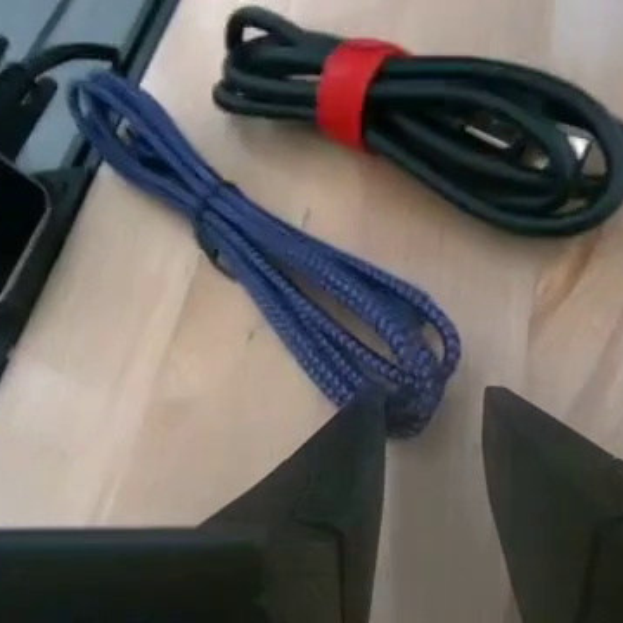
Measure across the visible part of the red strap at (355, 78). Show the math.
Physical size: about 2.5 cm
Opposite edges: (332, 138), (371, 38)
Size in pixels = sqrt((371 - 332)^2 + (138 - 38)^2) = 107 px
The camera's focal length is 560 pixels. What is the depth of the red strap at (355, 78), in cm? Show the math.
Distance = focal length * physical size / size in pixels = 560 * 2.5 / 107 = 13.1 cm
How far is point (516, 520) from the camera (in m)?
0.086
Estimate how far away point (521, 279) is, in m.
0.124
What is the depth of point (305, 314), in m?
0.132
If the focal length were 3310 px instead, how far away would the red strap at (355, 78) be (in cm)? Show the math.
Distance = focal length * physical size / size in pixels = 3310 * 2.5 / 107 = 77.3 cm
